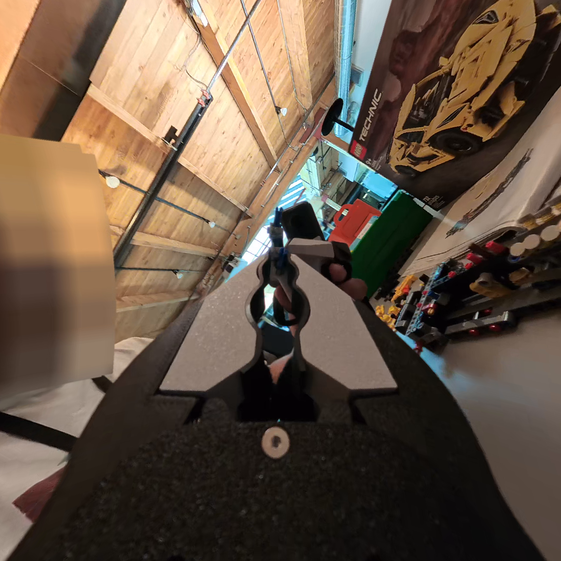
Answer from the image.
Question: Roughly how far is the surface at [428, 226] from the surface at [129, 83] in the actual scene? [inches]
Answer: about 124 in

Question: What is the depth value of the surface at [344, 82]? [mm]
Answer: about 4319 mm

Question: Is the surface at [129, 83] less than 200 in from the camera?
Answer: yep

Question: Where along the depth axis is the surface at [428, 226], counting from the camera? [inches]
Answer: about 21 in

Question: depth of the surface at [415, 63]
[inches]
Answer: about 14 in

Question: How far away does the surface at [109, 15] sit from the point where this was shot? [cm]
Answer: about 136 cm

